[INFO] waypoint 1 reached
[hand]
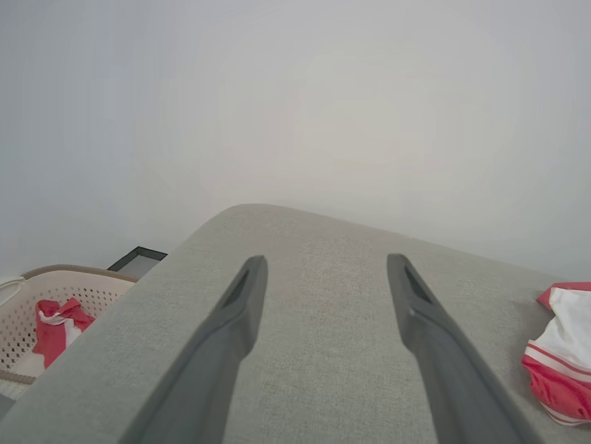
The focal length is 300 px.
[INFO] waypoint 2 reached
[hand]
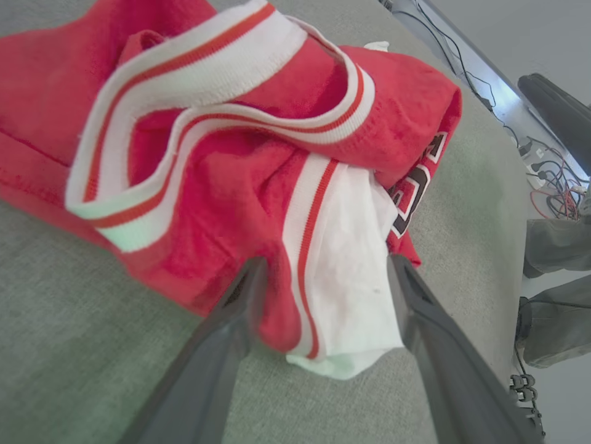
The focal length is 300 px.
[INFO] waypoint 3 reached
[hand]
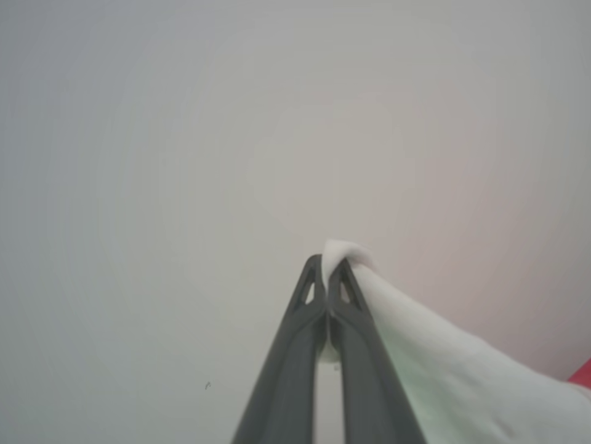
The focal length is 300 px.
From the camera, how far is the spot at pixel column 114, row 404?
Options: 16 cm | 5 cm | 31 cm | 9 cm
31 cm

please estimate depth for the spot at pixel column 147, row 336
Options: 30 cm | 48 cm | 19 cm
30 cm

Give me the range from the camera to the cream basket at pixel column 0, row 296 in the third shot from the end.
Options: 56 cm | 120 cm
56 cm

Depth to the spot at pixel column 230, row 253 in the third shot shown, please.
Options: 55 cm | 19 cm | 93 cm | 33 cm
33 cm

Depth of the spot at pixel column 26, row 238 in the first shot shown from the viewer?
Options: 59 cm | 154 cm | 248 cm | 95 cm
59 cm

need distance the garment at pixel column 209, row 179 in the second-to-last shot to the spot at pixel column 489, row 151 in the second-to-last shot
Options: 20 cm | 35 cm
35 cm

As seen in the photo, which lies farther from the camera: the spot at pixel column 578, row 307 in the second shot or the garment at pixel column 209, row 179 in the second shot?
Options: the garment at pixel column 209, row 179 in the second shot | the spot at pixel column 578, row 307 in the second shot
the spot at pixel column 578, row 307 in the second shot

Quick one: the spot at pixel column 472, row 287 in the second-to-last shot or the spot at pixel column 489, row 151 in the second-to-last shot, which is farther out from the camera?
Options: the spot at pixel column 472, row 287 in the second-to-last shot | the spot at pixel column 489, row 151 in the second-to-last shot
the spot at pixel column 489, row 151 in the second-to-last shot

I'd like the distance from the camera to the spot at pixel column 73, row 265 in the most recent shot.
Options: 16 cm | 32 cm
32 cm

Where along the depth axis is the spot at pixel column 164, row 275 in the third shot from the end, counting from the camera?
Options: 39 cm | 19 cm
39 cm

